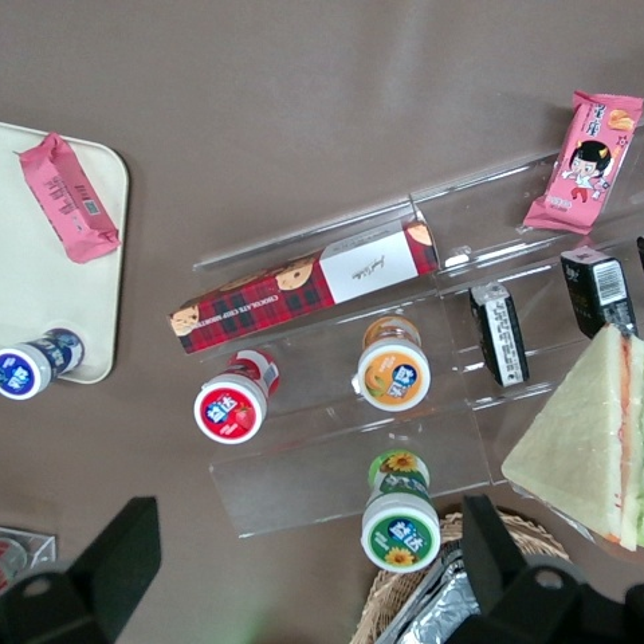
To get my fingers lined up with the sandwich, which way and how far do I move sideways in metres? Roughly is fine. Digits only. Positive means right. 0.17
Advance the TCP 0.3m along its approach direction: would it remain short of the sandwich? No
